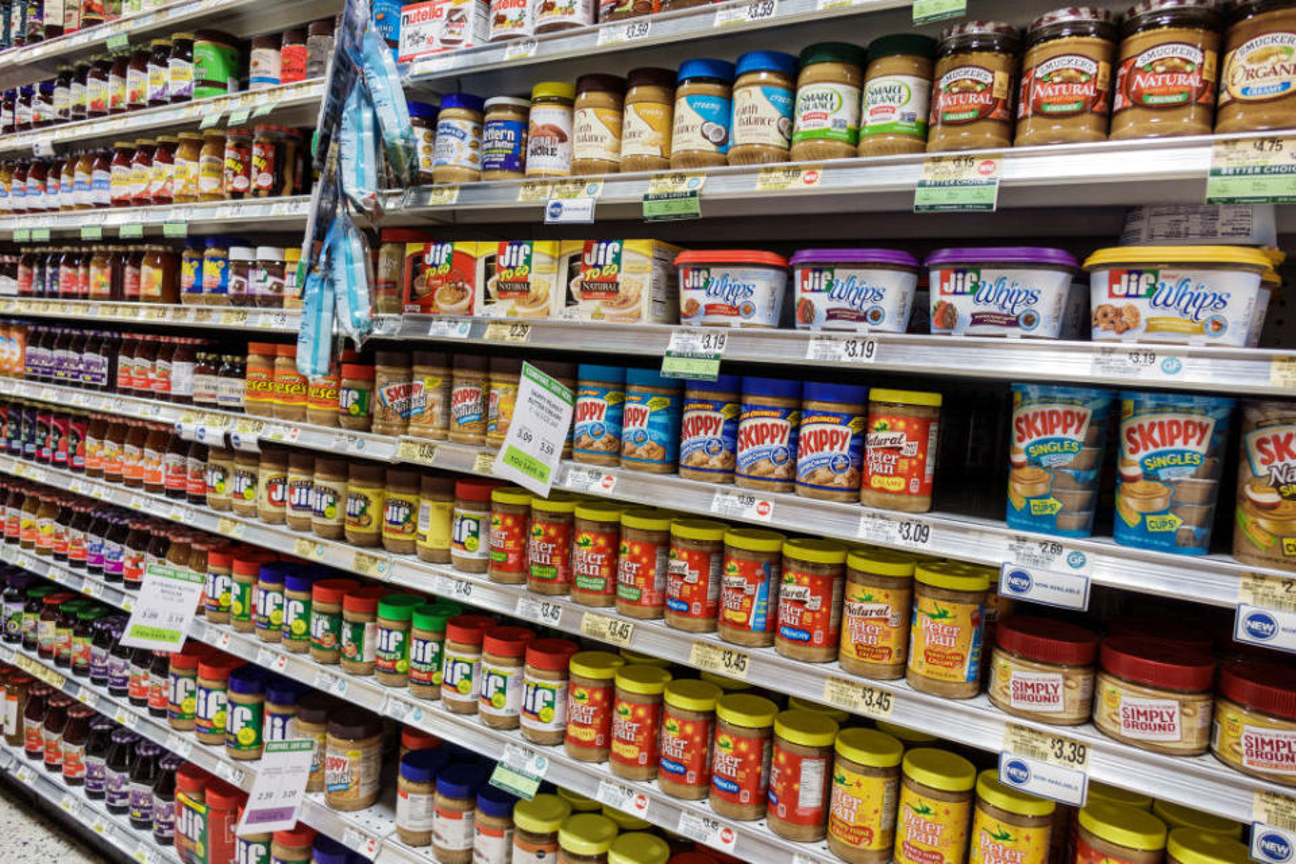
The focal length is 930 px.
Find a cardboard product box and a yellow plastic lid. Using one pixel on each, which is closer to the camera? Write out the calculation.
Cardboard product box: at (623, 282), depth: about 101.8 cm
Yellow plastic lid: at (1177, 255), depth: about 72.6 cm
Compare the depths: 72.6 < 101.8
Answer: yellow plastic lid
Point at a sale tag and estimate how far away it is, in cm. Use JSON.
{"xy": [535, 432], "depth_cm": 102.2}
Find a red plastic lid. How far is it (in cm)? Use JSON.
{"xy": [1157, 663], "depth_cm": 75.5}
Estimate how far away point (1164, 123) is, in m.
0.741
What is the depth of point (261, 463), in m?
1.383
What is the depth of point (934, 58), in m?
0.863
